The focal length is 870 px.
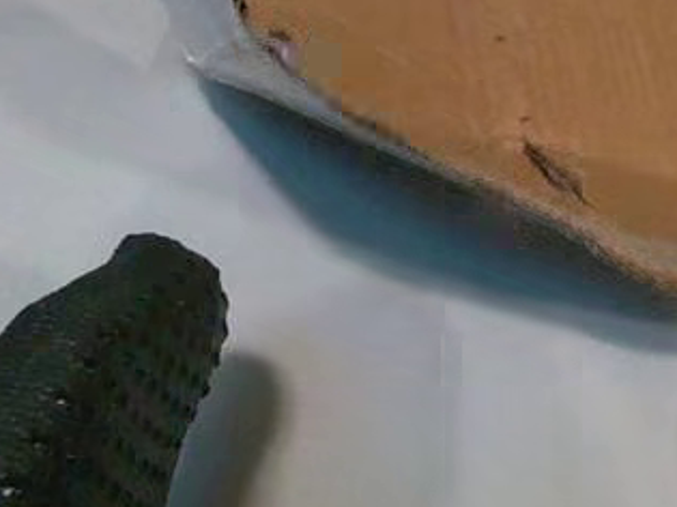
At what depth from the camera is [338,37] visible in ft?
0.60

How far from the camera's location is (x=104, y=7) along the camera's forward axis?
0.582 feet

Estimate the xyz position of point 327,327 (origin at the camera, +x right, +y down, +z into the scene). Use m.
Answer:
(-0.002, 0.012, 0.140)

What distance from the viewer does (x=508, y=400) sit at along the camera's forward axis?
0.14 meters

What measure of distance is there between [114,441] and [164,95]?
0.338ft

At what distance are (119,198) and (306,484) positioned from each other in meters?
0.06

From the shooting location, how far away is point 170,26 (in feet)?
0.58

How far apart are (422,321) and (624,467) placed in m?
0.04

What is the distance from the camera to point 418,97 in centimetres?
17.6

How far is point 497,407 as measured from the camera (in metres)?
0.14

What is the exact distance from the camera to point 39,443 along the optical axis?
0.07m

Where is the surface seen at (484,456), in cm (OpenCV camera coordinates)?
(2.2, 3.1, 13.2)

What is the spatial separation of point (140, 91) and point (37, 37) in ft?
0.07

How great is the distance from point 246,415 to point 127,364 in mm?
53

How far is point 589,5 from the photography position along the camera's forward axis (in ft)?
0.70

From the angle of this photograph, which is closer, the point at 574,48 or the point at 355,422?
the point at 355,422

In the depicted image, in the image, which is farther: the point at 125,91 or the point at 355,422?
the point at 125,91

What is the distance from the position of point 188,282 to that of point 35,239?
57mm

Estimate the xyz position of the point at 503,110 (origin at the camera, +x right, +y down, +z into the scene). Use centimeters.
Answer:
(3.5, -3.0, 17.9)

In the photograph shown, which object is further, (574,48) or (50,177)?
(574,48)

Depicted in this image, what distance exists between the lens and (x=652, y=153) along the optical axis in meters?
0.19
